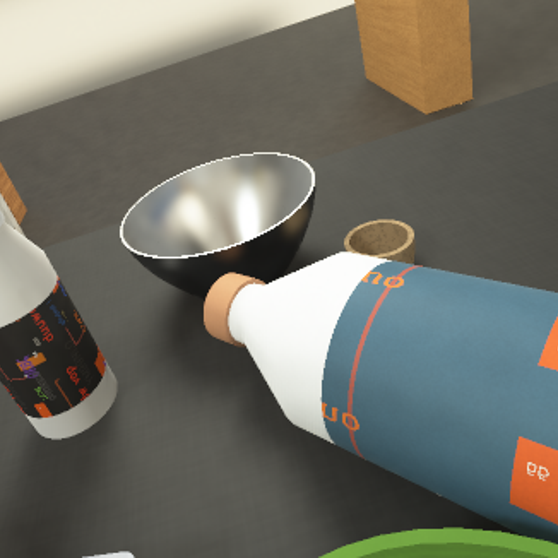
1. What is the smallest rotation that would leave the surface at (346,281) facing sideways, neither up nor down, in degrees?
About 87 degrees.
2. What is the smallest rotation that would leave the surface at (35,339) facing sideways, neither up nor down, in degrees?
About 0 degrees.
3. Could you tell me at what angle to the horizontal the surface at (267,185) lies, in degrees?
About 65 degrees.
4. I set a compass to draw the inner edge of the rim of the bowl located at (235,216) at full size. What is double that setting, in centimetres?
About 10.9 cm.
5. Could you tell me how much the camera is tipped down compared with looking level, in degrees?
About 35 degrees.
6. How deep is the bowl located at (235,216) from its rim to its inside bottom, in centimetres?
About 4.9 cm.
